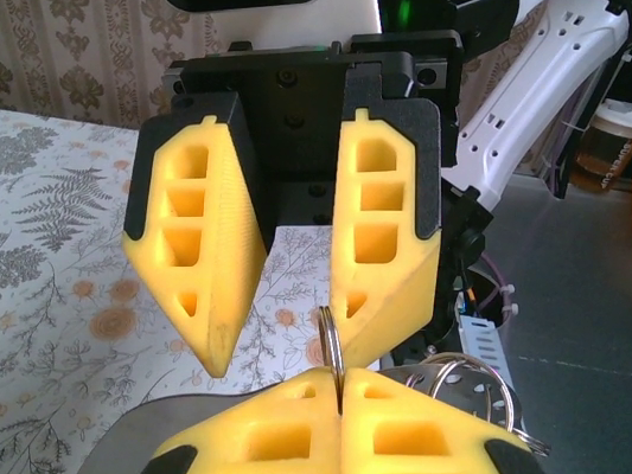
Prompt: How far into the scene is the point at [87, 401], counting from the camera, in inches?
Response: around 15.1 inches

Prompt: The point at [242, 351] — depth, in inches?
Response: around 17.2 inches

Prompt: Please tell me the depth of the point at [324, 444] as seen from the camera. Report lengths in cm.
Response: around 6.5 centimetres

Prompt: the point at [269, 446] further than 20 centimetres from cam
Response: nope

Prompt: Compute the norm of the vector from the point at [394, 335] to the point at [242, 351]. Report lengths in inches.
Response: around 13.6 inches

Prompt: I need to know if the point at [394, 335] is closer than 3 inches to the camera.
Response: nope

